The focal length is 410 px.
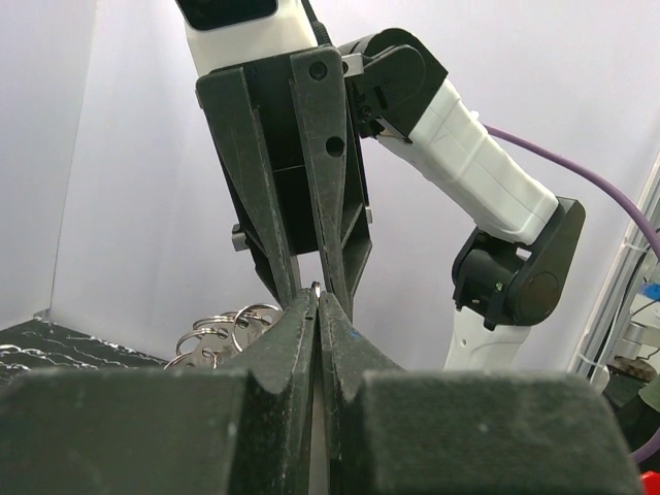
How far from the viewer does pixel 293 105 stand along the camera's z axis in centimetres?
17.7

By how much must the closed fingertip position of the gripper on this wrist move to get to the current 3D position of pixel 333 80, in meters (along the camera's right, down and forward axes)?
(0.007, -0.091, 0.022)

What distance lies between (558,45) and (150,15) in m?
0.71

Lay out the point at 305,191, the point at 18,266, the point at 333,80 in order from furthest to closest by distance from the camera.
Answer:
the point at 18,266, the point at 305,191, the point at 333,80

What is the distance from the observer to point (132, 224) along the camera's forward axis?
799 mm

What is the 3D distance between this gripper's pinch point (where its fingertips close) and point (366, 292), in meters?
0.61

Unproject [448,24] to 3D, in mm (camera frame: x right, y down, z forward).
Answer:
(210, -379, 669)

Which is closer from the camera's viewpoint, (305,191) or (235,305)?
(305,191)

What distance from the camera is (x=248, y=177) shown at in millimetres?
176

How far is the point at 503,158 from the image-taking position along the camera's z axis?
349 mm

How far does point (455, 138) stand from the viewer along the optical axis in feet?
1.06

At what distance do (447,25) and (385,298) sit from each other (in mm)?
482

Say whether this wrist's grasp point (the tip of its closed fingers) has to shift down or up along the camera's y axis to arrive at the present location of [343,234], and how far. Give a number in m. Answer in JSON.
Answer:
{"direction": "up", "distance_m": 0.026}

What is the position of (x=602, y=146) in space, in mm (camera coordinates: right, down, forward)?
(470, -174, 669)

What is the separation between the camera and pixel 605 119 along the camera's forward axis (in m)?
0.66

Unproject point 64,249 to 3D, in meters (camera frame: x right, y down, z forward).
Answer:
(-0.539, -0.004, 0.836)

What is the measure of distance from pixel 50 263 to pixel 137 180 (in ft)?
0.88

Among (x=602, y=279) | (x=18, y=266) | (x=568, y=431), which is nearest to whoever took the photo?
(x=568, y=431)

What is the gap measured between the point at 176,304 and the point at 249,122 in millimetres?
708

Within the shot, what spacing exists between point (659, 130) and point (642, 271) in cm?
23.3

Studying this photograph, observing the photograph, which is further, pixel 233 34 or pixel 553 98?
pixel 553 98

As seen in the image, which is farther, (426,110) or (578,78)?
(578,78)

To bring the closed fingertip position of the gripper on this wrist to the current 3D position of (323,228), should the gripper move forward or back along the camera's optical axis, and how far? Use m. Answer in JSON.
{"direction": "forward", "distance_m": 0.020}

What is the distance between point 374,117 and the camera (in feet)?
0.90

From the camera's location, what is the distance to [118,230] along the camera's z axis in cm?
80.7

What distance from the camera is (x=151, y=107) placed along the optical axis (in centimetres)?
75.4

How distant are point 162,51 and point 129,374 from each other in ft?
2.76
